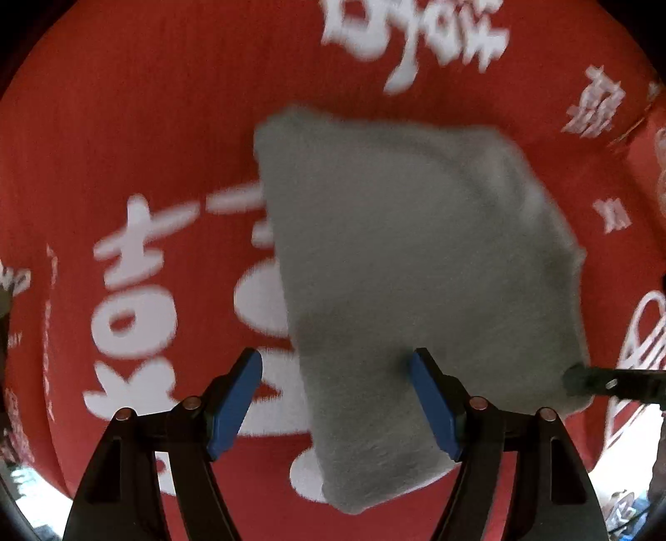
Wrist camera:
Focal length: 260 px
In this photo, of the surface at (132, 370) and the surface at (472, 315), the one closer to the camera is the surface at (472, 315).
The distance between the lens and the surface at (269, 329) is 17 cm.
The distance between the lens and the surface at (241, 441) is 14 cm.
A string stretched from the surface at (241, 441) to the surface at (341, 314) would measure 11 cm.
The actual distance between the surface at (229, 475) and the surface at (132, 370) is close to 12 cm.
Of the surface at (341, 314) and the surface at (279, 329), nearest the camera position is the surface at (341, 314).
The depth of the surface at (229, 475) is 14 cm.
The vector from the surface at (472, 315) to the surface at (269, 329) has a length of 13 cm.
